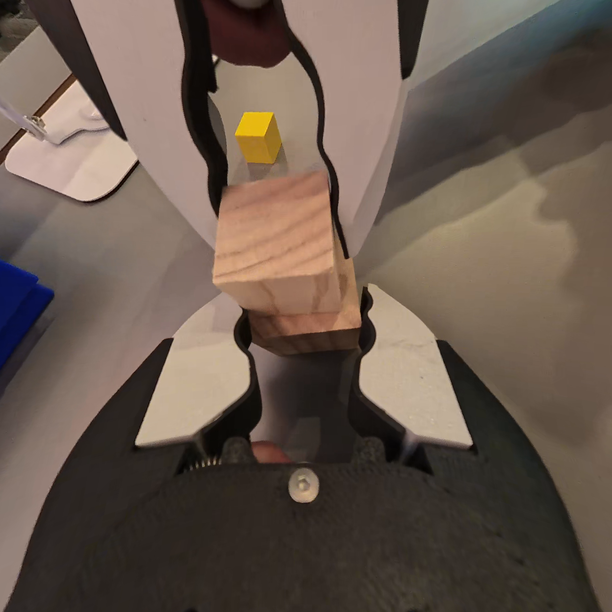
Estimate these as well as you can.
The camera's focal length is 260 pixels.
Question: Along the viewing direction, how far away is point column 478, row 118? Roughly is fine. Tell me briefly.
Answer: 19 centimetres from the camera.

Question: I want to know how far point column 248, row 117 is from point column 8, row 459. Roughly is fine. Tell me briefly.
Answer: Roughly 29 centimetres in a straight line.

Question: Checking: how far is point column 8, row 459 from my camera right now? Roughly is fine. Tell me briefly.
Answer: The camera is 17 centimetres from point column 8, row 459.

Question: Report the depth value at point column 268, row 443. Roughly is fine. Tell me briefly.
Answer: Approximately 14 centimetres.

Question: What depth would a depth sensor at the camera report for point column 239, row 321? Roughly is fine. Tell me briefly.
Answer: Looks like 10 centimetres.

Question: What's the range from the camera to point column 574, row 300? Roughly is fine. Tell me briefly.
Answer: 14 centimetres.

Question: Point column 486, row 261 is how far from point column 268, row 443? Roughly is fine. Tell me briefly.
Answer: roughly 17 centimetres

